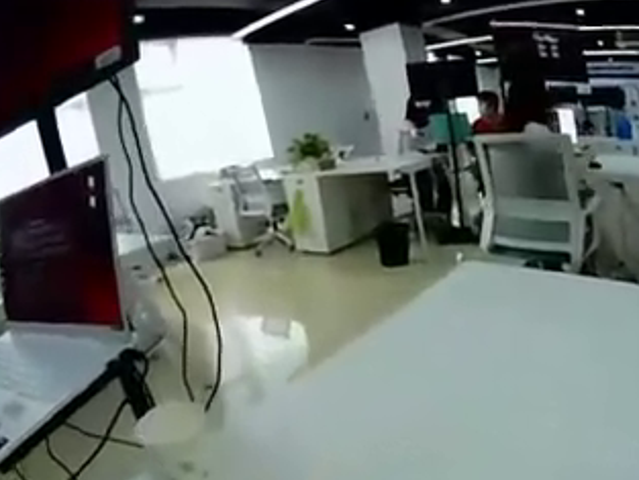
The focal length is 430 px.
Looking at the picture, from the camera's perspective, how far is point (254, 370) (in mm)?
2124

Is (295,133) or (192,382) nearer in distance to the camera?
(192,382)

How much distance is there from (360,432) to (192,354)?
2.16 meters

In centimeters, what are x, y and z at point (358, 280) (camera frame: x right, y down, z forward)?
(28.8, 29.6, 316.8)

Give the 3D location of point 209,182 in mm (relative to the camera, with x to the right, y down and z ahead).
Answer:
(-1301, -706, 5038)

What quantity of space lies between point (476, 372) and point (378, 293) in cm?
239.6

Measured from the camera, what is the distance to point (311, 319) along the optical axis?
104.03 inches

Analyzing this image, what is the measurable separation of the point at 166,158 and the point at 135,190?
57.6cm

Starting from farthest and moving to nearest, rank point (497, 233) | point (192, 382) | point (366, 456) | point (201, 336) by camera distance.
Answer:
point (201, 336) > point (192, 382) > point (497, 233) > point (366, 456)

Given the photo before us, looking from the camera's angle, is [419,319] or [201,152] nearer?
[419,319]

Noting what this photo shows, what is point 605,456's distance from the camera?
0.33 meters

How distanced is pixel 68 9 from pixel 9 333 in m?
0.58

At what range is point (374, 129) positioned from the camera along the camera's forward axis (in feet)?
21.79

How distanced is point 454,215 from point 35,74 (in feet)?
13.59

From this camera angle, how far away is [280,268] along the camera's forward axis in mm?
3777

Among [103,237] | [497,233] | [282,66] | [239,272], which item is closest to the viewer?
[103,237]

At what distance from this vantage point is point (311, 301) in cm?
293.2

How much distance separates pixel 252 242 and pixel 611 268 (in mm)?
3486

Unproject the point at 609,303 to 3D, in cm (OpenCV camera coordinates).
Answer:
(52.1, 8.8, 63.6)

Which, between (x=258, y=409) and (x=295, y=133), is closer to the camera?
(x=258, y=409)

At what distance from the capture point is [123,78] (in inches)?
168.44

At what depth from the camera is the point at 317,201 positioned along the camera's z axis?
149.64 inches

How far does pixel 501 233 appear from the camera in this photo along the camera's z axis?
189.1 centimetres
